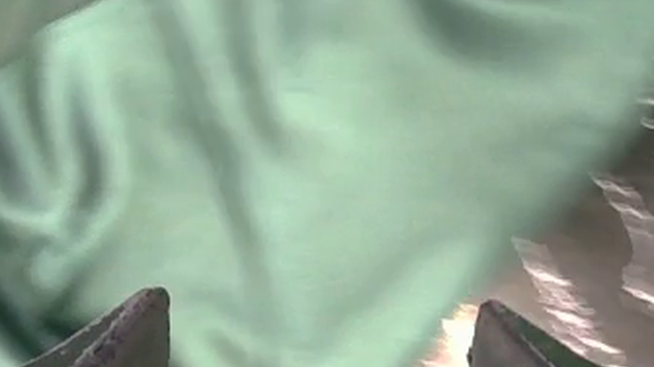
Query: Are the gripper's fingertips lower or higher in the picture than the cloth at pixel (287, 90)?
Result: Lower.
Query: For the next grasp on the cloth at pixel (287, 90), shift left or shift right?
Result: Left.
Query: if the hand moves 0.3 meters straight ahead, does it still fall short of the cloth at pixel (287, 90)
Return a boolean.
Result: False
